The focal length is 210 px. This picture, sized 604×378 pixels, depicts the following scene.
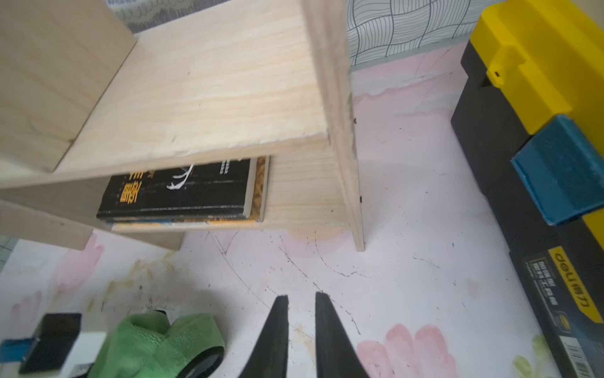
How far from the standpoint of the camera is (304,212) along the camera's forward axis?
228 mm

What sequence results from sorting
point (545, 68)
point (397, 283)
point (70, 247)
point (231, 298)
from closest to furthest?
point (545, 68) → point (397, 283) → point (231, 298) → point (70, 247)

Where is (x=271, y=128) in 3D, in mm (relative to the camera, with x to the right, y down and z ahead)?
(-14, -27, 104)

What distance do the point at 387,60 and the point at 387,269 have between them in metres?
0.402

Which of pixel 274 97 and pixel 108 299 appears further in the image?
pixel 108 299

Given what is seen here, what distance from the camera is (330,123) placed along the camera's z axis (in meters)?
0.086

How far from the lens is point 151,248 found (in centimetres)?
41.3

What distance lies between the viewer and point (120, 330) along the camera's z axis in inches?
9.79

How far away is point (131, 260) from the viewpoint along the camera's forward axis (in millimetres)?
413

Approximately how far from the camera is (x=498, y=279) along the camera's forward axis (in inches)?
9.94

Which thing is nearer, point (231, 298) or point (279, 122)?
point (279, 122)

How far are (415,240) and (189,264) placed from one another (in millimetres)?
370

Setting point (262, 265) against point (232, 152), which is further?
point (262, 265)

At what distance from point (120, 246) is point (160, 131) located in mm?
445

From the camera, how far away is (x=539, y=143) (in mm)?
178

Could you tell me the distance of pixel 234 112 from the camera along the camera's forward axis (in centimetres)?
11.8

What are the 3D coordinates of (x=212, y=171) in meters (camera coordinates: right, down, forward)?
(-0.102, -0.017, 0.250)

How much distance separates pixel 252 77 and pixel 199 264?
337mm

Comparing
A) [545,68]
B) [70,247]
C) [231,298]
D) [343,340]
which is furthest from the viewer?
[70,247]

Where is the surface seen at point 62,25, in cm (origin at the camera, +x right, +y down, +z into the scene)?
(-17.2, -10.9, 15.4)

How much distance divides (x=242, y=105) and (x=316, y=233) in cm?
25.2

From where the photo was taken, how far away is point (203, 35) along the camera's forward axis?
0.573 ft

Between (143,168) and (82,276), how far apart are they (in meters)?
0.496
